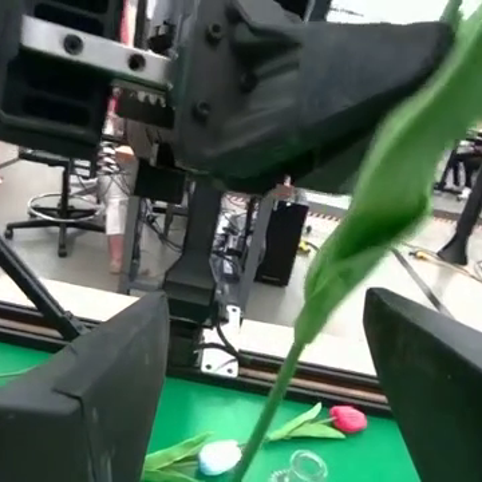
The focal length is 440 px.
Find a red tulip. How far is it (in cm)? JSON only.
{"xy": [348, 419], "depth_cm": 57.1}
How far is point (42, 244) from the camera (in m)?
2.70
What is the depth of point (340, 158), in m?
0.14
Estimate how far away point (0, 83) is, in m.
0.13
